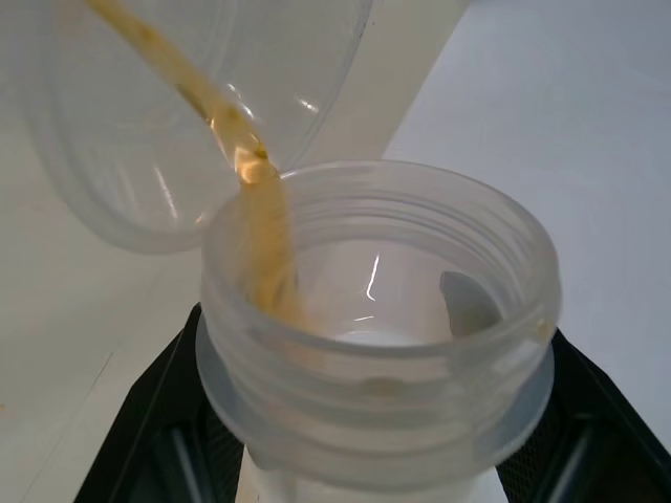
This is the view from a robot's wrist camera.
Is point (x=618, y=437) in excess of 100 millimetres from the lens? No
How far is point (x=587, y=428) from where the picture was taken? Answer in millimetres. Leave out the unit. 63
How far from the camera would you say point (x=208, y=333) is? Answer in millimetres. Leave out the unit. 72
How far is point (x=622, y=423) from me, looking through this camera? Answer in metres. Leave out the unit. 0.062
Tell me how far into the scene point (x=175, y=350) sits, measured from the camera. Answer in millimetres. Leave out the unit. 69
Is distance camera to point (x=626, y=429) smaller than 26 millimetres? No
